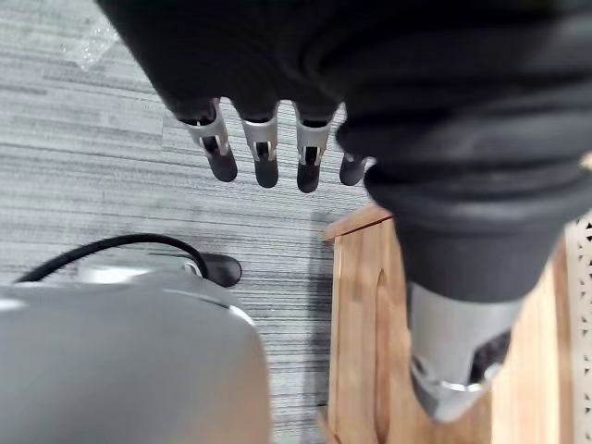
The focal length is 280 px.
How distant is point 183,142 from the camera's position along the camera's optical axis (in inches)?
22.64

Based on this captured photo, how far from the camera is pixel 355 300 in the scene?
18.58 inches

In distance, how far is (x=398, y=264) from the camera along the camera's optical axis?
344mm

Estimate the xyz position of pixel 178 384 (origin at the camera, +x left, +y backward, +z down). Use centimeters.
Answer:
(4.5, -10.1, 5.5)

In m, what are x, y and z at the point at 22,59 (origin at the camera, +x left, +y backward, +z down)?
(0.540, -0.525, -0.328)

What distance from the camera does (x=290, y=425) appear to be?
57.7cm

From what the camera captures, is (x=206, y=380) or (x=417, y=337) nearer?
(x=417, y=337)

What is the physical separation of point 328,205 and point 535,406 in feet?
1.61

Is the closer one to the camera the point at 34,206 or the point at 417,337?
the point at 417,337

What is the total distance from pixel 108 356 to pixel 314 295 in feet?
1.76

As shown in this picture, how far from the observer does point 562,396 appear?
195mm

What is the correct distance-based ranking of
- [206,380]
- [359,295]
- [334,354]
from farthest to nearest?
[334,354], [359,295], [206,380]

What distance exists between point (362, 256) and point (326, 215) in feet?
0.65

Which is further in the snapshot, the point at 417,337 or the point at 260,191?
the point at 260,191

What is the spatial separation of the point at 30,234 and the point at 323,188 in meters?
0.56

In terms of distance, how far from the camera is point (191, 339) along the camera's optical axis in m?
0.12

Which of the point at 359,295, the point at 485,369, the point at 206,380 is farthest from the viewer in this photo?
the point at 359,295

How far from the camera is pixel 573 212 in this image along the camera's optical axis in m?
0.05

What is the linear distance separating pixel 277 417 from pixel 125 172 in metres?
0.58

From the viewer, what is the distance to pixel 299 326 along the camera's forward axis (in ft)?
1.96

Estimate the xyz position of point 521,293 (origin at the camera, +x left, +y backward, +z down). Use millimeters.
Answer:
(-50, -65, 15)

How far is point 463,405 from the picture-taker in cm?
8.8

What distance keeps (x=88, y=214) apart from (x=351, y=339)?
1.752ft
